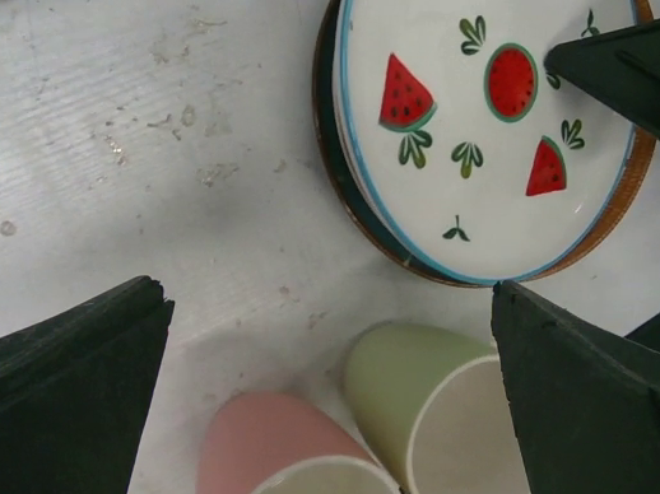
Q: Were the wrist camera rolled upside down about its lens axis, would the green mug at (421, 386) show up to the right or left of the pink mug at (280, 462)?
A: left
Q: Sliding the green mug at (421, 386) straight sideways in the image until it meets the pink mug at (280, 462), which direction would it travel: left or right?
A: left
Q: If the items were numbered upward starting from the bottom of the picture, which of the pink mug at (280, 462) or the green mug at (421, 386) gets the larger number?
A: the green mug
